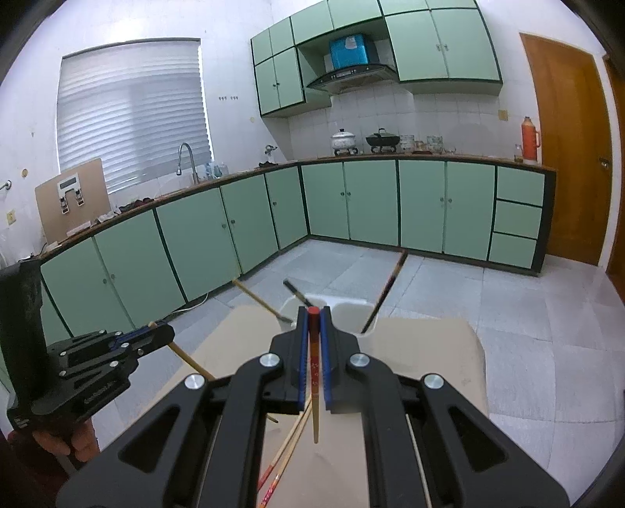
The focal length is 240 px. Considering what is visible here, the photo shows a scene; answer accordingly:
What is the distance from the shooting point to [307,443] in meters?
0.264

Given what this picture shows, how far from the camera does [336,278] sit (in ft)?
5.442

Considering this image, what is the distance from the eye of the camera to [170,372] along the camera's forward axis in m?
0.986

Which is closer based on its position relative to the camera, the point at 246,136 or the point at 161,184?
the point at 161,184

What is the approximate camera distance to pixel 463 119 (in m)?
1.478

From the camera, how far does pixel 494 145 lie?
4.611 feet

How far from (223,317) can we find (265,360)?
146.3 centimetres

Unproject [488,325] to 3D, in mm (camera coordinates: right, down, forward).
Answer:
(909, 362, 969)

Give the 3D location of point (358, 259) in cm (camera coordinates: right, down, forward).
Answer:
(34.9, 2.4, 186.1)

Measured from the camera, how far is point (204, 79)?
1634mm

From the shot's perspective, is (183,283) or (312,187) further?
(312,187)

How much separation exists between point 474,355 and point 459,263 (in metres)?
1.453

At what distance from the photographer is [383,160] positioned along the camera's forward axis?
5.308 ft

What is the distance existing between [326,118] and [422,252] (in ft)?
5.538

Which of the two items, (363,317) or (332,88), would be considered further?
(332,88)

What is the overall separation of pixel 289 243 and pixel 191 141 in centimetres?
130.8

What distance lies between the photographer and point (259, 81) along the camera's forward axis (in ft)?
6.612

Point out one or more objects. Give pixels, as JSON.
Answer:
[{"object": "red-patterned chopstick", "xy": [313, 375]}]
